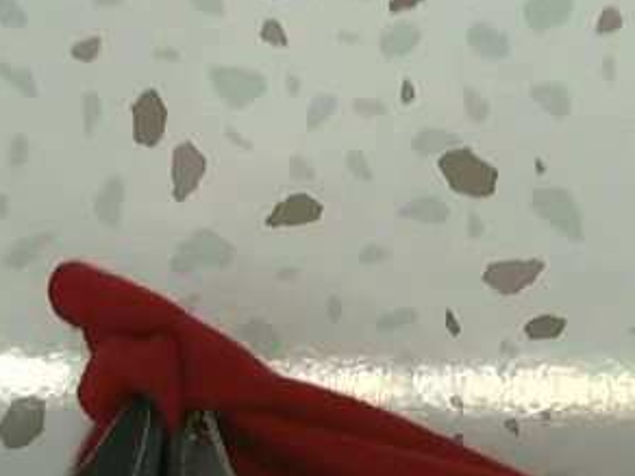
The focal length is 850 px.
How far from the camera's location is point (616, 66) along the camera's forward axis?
0.316 meters

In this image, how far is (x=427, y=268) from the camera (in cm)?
29.4

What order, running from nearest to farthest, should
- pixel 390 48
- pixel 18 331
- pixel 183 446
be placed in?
pixel 183 446, pixel 18 331, pixel 390 48

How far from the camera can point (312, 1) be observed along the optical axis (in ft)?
1.013

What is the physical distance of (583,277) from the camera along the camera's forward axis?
299 millimetres

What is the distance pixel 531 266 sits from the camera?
29.8 cm

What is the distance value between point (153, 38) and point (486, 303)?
0.485 ft

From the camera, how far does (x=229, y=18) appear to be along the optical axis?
0.998 ft

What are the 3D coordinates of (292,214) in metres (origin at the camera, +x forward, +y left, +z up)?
(0.292, 0.009, 0.008)

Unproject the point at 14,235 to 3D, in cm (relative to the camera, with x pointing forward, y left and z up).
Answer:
(28.0, 10.3, 0.1)

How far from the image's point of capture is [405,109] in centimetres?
30.4

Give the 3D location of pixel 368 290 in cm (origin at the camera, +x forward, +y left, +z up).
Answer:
(29.0, -1.7, -1.8)

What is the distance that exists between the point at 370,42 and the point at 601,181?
0.307 ft

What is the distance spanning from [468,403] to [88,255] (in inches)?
5.37

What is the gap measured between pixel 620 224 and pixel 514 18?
8.2cm

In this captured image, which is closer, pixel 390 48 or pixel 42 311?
pixel 42 311

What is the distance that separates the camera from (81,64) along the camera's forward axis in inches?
11.60

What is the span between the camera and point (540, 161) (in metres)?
0.306

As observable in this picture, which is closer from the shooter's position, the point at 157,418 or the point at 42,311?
the point at 157,418

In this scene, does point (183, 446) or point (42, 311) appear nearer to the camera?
point (183, 446)

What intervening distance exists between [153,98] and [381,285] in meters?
0.102

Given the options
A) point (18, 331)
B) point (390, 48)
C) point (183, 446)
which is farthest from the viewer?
point (390, 48)
